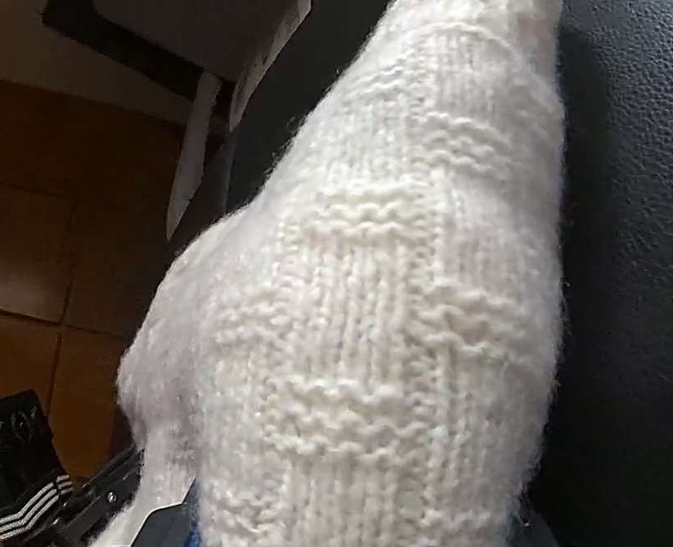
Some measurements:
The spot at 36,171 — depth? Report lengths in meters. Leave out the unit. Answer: 1.174
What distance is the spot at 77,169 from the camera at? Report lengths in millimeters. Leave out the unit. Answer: 1249
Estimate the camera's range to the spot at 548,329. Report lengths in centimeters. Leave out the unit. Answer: 8.8
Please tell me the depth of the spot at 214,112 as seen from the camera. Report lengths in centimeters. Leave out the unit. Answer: 95.0
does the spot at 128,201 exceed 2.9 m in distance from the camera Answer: No.
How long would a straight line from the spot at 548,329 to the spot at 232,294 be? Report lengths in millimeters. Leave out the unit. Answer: 58
